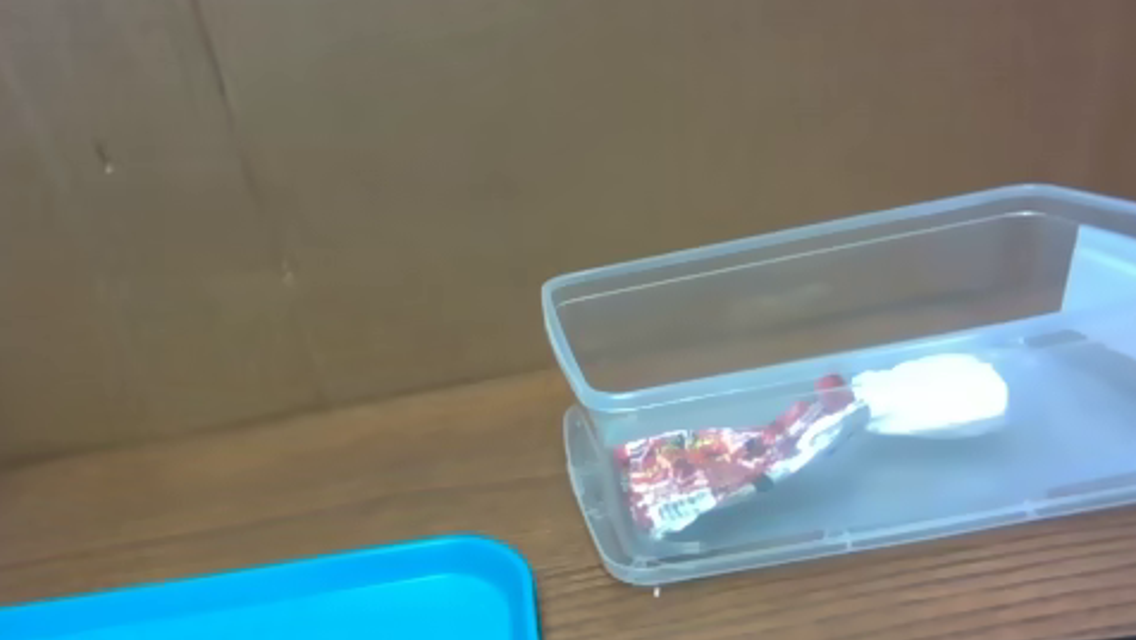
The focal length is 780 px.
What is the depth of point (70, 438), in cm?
66.6
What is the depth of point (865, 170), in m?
0.563
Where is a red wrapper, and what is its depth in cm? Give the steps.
Pixel: (690, 471)
Edge pixels: (625, 495), (847, 422)
Apparent span = sqrt((847 - 625)^2 + (495 - 422)^2) = 234 px
True span: about 10.3 cm
Distance from the camera = focal length * true span / apparent span = 780 * 10.3 / 234 = 34.3 cm
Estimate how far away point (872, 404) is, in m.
0.336
